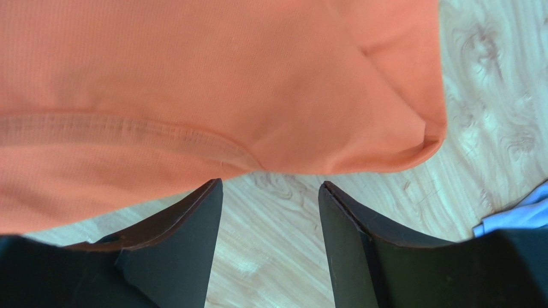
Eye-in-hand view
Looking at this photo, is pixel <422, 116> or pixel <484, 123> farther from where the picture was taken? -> Pixel <484, 123>
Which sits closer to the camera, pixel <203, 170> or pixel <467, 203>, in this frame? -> Pixel <203, 170>
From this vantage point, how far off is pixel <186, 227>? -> 8.8cm
